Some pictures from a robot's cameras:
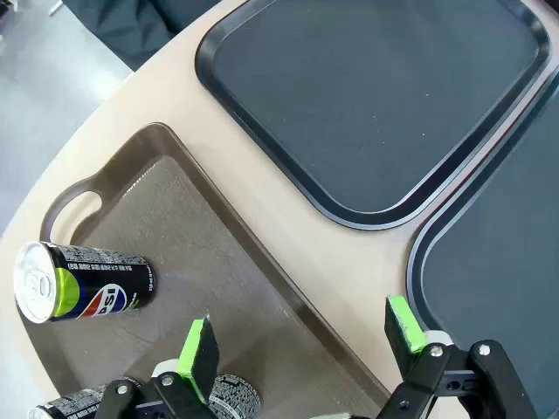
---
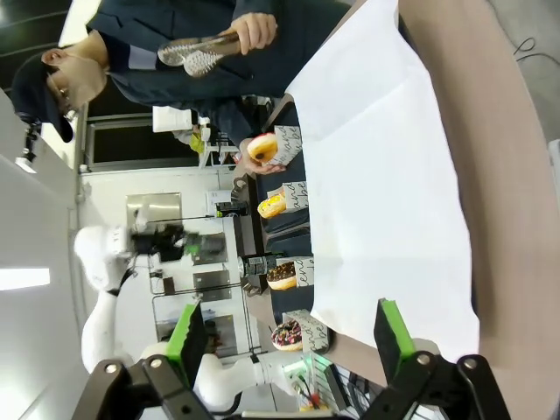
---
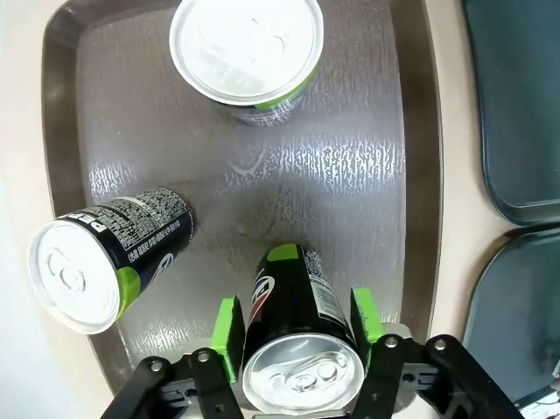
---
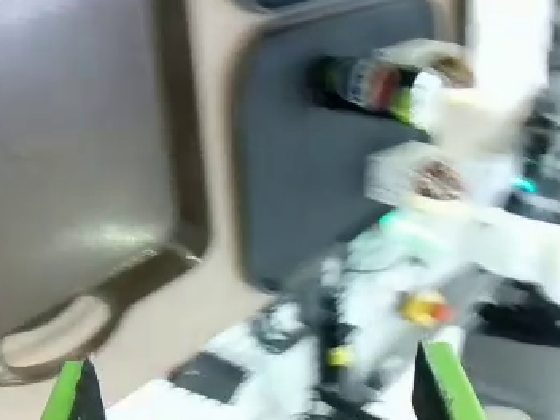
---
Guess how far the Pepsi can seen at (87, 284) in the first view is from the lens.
17.3 cm
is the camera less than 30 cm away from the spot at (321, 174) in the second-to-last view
yep
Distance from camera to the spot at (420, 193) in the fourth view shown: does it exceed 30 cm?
yep
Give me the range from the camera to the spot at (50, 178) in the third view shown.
19.7 cm
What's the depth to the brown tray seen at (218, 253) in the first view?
25.3 cm
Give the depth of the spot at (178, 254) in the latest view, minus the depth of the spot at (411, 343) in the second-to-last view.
34.8 cm
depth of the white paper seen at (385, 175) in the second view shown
38.6 cm
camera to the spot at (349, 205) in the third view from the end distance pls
46.4 cm
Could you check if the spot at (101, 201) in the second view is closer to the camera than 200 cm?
nope
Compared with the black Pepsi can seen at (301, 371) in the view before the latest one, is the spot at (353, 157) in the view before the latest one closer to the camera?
nope
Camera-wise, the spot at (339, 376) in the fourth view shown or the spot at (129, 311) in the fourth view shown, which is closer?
the spot at (129, 311) in the fourth view shown
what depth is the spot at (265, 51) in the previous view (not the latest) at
9.3 cm
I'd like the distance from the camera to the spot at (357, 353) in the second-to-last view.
10.9 cm
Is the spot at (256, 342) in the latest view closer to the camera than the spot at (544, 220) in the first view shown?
nope
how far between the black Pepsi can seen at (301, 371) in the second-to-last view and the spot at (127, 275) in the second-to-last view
7.9 cm
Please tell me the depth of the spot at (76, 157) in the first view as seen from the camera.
29.8 cm
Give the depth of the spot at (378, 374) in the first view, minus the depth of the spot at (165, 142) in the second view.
-386.9 cm
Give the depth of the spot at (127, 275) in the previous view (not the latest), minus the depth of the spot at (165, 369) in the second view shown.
3.2 cm
